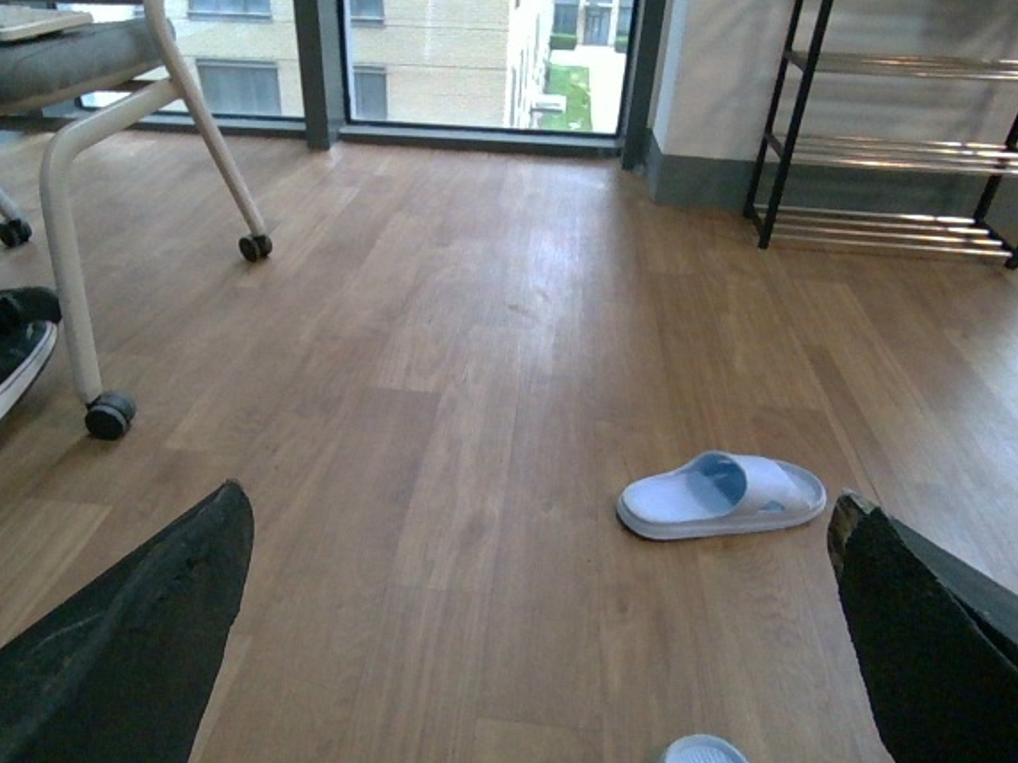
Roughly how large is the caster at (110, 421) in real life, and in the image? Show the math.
Actual size ≈ 6.3 cm
Endpoints: (110, 392), (110, 440)
Size in pixels = 440 - 392 = 48 px
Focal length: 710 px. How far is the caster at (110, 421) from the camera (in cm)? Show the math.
Depth = focal length × actual size / size in pixels = 710 × 6.3 / 48 = 93.2 cm
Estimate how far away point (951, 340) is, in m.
1.144
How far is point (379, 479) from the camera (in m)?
0.857
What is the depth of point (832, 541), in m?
0.102
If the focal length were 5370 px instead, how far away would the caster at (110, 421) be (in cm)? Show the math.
Depth = focal length × actual size / size in pixels = 5370 × 6.3 / 48 = 704.8 cm
